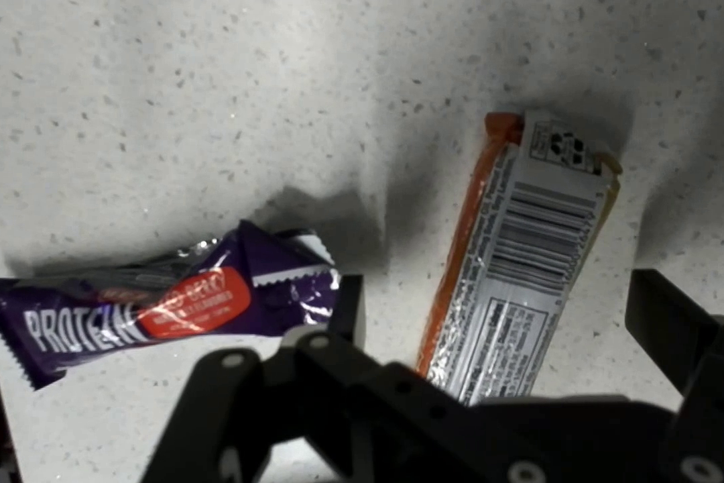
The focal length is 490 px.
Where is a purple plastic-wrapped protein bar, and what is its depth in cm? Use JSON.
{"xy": [172, 308], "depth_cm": 15.8}
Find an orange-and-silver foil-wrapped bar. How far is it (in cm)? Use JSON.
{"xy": [521, 262], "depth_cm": 15.2}
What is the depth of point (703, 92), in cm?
15.5
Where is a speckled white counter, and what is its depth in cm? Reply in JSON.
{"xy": [240, 74], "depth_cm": 16.6}
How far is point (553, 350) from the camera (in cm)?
19.0
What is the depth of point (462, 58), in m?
0.158
